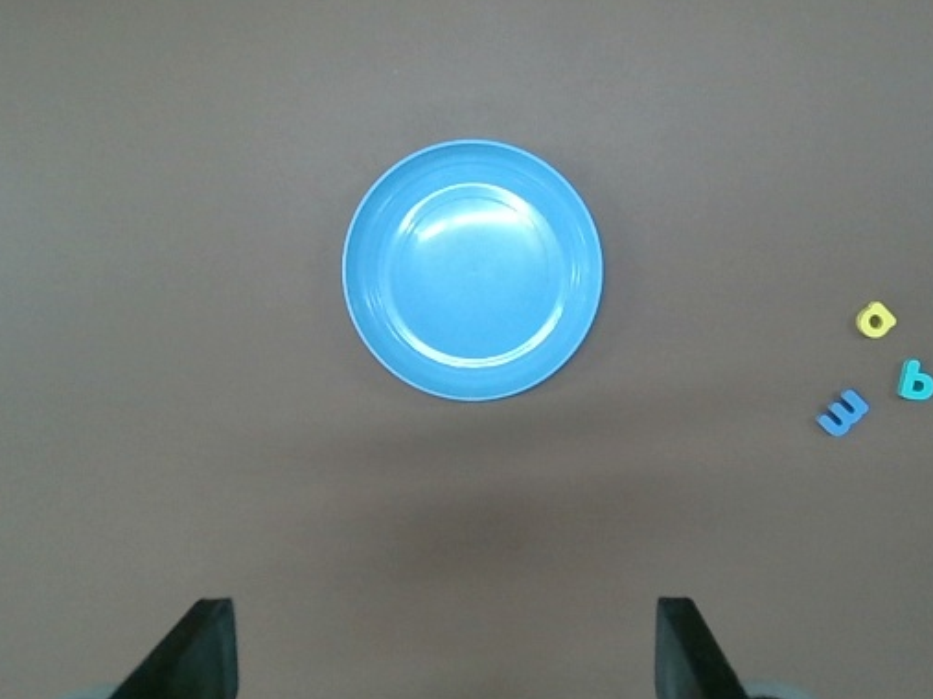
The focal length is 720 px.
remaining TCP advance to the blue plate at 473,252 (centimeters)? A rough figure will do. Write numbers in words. Forty centimetres
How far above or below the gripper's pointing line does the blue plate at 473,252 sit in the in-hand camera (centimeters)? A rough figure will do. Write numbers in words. Ten centimetres up
